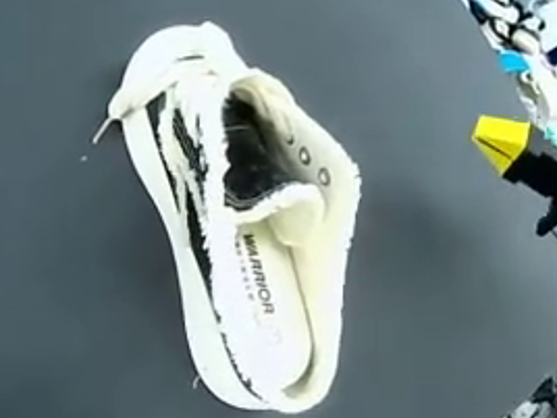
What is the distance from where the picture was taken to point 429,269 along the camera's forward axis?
0.38m

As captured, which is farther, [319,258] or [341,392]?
[341,392]

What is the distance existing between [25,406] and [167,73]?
208mm

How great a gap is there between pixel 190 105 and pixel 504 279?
0.38 metres

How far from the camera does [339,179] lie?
0.23 meters

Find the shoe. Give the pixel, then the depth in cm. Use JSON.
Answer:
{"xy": [248, 236], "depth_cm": 27.3}

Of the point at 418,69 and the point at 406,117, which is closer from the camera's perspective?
the point at 406,117

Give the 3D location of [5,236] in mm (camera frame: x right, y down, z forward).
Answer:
(-160, 9, 225)

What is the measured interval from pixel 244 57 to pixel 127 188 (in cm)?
16.8

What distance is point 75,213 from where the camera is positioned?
0.824 ft

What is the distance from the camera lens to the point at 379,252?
0.35 metres

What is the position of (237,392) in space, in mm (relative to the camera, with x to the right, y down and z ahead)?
(-22, 105, 237)

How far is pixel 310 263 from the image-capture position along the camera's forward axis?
10.34 inches

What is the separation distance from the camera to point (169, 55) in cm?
26.8

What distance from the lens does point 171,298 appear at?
0.26 metres

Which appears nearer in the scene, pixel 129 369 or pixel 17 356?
pixel 17 356

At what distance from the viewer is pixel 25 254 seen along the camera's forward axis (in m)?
0.23

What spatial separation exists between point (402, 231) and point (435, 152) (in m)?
0.12
